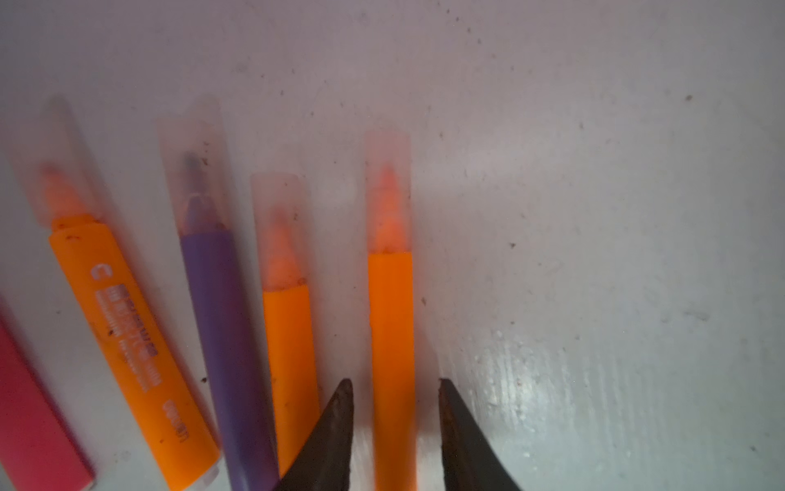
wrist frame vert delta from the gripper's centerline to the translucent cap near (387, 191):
6cm up
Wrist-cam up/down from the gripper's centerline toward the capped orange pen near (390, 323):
up
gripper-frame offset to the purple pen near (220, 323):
6cm to the left; 2cm up; 1cm forward
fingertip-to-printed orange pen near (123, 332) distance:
10cm
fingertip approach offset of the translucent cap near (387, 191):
3cm
